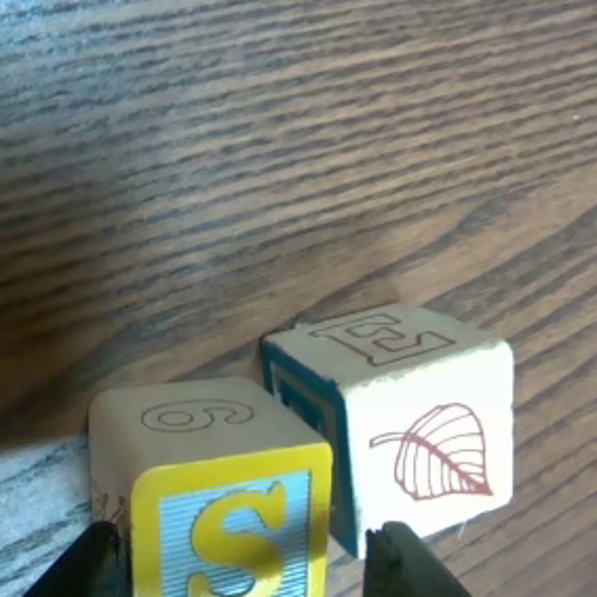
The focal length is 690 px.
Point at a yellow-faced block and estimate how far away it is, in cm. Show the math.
Location: (209, 463)
Edges: (121, 525), (328, 502)
Size in pixels = sqrt((328 - 121)^2 + (525 - 502)^2) = 208 px
Physical size ≈ 2.8 cm
Distance from the camera = focal length * physical size / size in pixels = 690 * 2.8 / 208 = 9.3 cm
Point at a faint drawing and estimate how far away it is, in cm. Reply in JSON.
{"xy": [439, 454], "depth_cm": 10.4}
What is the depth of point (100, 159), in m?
0.105
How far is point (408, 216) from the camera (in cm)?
12.8
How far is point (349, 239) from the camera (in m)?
0.125
